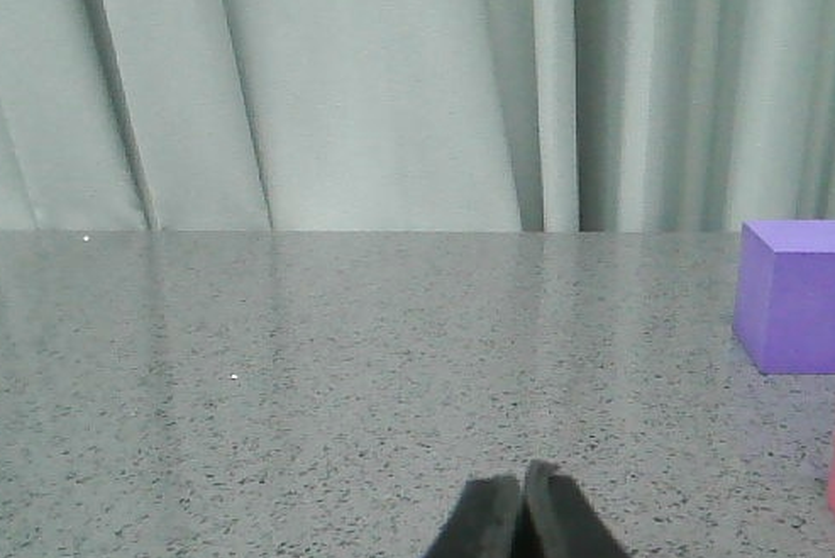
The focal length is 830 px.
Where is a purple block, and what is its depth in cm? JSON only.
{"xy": [823, 284], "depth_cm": 37.6}
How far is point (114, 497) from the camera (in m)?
0.300
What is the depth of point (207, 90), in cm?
60.9
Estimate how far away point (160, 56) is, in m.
0.599
